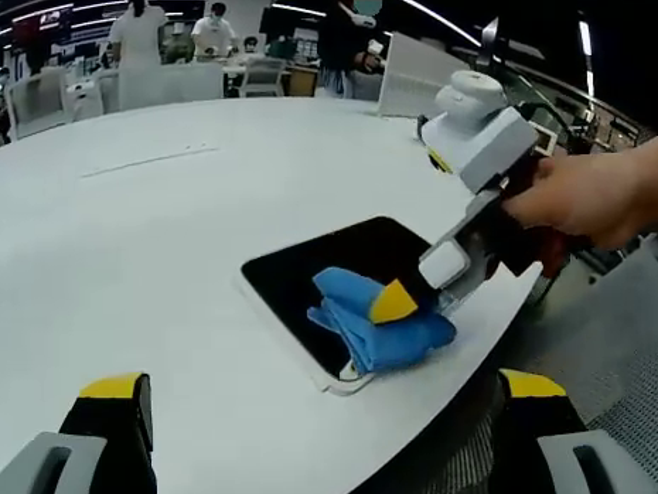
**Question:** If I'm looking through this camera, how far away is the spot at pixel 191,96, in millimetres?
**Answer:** About 1042 millimetres

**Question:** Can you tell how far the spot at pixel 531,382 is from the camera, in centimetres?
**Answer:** About 8.3 centimetres

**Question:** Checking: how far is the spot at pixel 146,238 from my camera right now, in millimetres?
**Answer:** About 314 millimetres

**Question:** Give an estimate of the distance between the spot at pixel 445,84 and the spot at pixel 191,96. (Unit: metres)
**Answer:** About 1.251 metres

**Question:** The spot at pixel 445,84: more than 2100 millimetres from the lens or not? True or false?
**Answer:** False

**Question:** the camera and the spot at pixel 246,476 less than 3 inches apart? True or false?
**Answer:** False

